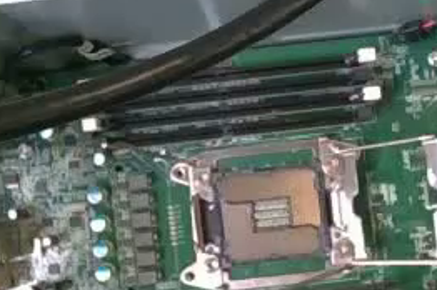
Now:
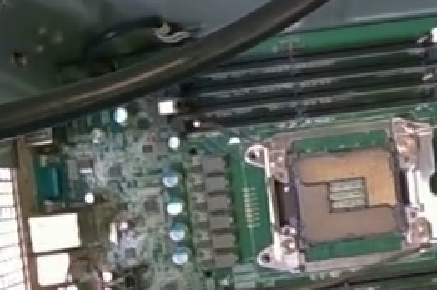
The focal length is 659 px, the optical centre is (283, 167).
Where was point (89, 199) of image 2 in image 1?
[11, 214]
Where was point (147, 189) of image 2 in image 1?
[73, 205]
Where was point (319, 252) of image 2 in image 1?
[242, 271]
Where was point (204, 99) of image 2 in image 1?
[130, 115]
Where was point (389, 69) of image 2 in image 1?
[316, 88]
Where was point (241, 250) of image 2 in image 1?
[164, 268]
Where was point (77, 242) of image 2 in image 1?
out of view
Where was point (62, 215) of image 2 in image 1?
out of view
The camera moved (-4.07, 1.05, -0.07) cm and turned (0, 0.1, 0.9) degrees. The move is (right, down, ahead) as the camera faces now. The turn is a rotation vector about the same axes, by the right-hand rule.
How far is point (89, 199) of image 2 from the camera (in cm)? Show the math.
In image 1: (11, 214)
Lens distortion: small
With the camera's turn undone = (11, 214) rotated by (0, -0.1, -0.9) degrees = (10, 218)
Parallax in x = 10 − 89 = -79 px
Pixels from centre = 10 − 283 = -273 px
Depth = (focal length × move right − pixels from centre × move ahead) / parallax = (659 × (-4.07) − (-273) × (-0.07)) / (-79) = (-2682.13 − 19.11) / (-79) = -2701.24 / (-79) = 34.2 cm
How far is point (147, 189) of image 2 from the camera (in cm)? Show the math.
In image 1: (73, 205)
Lens distortion: small
With the camera's turn undone = (73, 205) rotated by (0, -0.1, -0.9) degrees = (72, 208)
Parallax in x = 72 − 147 = -75 px
Pixels from centre = 72 − 283 = -211 px
Depth = (focal length × move right − pixels from centre × move ahead) / parallax = (659 × (-4.07) − (-211) × (-0.07)) / (-75) = (-2682.13 − 14.77) / (-75) = -2696.9 / (-75) = 36.0 cm
